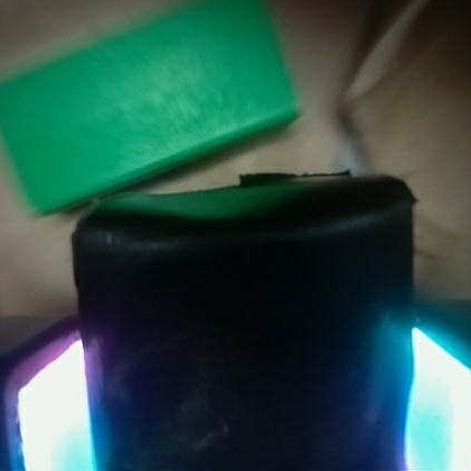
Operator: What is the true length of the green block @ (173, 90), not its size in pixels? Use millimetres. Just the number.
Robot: 59
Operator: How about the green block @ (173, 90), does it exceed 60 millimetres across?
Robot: No.
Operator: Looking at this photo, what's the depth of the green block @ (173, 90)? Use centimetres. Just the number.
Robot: 7.3
